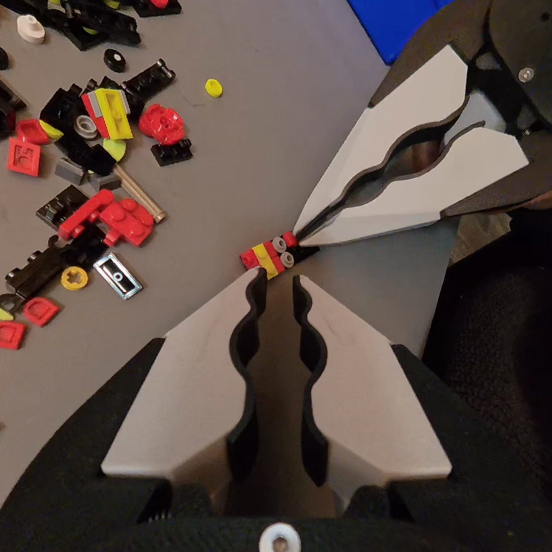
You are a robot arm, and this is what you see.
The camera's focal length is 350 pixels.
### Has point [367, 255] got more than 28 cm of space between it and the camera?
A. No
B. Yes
A

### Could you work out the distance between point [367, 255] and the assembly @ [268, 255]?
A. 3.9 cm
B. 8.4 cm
B

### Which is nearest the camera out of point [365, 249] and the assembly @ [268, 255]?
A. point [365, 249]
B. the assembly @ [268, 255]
B

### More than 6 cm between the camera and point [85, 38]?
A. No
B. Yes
B

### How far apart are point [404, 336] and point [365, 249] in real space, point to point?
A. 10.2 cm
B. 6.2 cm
B

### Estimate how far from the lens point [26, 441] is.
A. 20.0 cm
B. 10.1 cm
B

